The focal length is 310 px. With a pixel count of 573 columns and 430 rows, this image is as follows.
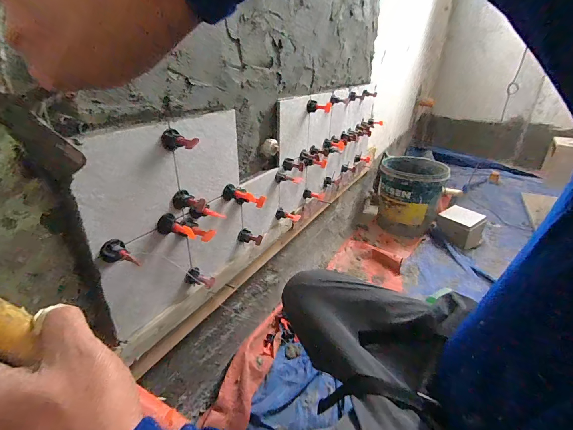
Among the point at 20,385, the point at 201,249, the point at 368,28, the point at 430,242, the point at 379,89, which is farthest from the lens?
the point at 379,89

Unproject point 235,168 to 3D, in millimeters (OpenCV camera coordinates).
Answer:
(-100, -91, 602)

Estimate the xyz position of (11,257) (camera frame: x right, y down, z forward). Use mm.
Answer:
(-304, 47, 337)

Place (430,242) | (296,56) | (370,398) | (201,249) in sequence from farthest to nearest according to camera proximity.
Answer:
(430,242) → (296,56) → (201,249) → (370,398)

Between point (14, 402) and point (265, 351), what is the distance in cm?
78.6

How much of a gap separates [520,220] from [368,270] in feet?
3.618

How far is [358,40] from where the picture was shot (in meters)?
1.023

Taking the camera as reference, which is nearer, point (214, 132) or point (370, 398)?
point (370, 398)

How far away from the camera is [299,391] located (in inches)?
31.00

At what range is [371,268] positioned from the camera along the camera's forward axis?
4.076 feet

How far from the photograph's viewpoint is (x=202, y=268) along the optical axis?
58.0 cm

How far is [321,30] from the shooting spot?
802 millimetres

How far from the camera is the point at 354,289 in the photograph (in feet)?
1.884

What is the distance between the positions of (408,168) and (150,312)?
140.9cm

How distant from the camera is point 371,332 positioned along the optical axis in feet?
1.673

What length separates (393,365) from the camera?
1.539 feet

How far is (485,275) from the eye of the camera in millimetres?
1249

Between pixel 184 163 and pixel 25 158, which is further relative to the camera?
pixel 184 163

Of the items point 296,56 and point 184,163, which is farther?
point 296,56

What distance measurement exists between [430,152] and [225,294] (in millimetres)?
2415

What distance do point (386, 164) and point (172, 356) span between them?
51.17 inches

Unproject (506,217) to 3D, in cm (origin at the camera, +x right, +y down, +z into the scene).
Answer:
(125.6, 1.3, 174.2)

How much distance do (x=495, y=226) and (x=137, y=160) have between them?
180.4 cm
